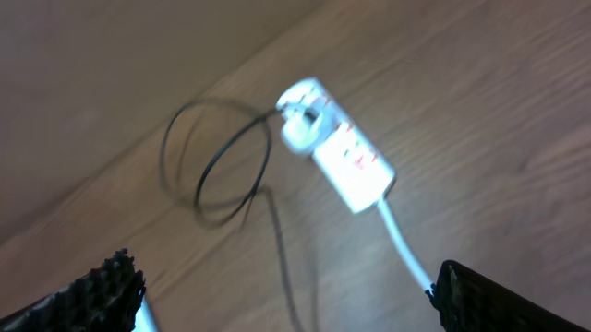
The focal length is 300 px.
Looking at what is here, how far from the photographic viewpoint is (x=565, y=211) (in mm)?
313

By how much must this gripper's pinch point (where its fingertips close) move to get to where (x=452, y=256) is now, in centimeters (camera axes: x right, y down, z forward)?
(18.3, 7.1, 24.7)

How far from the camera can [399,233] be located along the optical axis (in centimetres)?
36.7

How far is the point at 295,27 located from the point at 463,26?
252 millimetres

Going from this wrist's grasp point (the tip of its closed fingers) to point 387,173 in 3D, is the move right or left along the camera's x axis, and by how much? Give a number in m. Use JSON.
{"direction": "right", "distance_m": 0.116}

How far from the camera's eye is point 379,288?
36.1 centimetres

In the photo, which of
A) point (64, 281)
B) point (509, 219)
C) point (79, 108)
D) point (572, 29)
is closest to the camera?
point (509, 219)

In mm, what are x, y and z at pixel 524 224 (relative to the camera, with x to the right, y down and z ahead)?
(252, 65, 324)

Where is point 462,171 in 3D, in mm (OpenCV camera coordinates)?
(204, 8, 359)

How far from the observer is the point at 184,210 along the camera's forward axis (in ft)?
1.638

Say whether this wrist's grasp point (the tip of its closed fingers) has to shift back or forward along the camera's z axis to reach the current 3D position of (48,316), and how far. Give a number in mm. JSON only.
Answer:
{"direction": "back", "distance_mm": 35}

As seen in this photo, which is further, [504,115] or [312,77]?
[312,77]

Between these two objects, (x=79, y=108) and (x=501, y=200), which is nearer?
(x=501, y=200)

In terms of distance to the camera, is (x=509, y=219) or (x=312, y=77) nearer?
(x=509, y=219)

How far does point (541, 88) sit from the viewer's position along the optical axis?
348mm

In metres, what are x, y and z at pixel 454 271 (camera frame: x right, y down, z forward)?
(0.047, 0.031, 0.086)

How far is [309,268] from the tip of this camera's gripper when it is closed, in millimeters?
322

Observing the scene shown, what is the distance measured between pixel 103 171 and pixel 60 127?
0.140 m

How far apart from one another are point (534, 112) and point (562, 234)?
13.9 centimetres

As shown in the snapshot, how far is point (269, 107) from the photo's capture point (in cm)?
48.5

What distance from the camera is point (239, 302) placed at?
423 mm

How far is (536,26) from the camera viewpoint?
0.367 metres

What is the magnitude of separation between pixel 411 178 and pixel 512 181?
0.352 feet

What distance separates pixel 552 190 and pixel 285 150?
32.5cm

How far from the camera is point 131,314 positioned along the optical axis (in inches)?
3.48

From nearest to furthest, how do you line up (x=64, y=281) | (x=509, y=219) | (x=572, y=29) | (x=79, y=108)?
(x=509, y=219), (x=572, y=29), (x=79, y=108), (x=64, y=281)

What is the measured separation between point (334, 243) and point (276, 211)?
0.096 m
